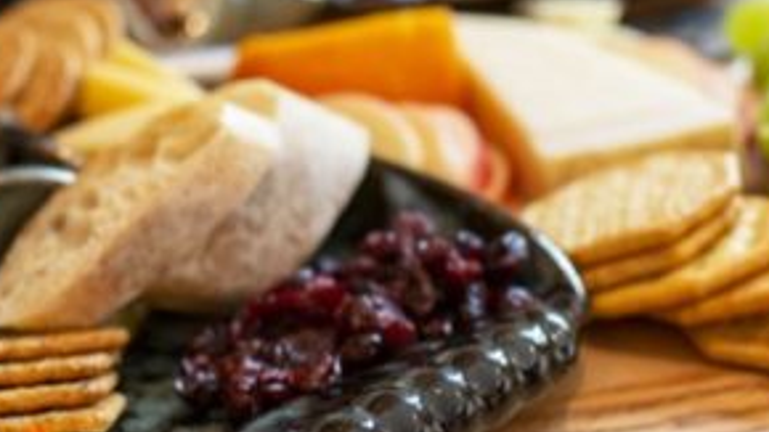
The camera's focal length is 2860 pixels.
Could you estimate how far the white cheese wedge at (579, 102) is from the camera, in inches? I'd say 23.9 inches.
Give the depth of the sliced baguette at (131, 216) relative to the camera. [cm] I'd estimate 51.9 centimeters.
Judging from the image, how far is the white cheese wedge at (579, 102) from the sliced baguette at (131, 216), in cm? About 12.6 centimeters.
